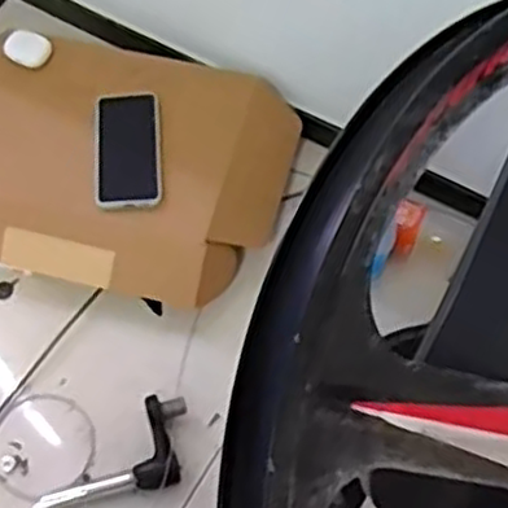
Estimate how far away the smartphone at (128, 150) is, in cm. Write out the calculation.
Edge pixels: (126, 94), (130, 207)
Physical size parallel to the image plane ≈ 14.0 cm
Apparent size = √((130 - 126)² + (207 - 94)²) = 113 px
Focal length ≈ 870 px
Distance = focal length × physical size / apparent size = 870 × 14.0 / 113 = 107.8 cm
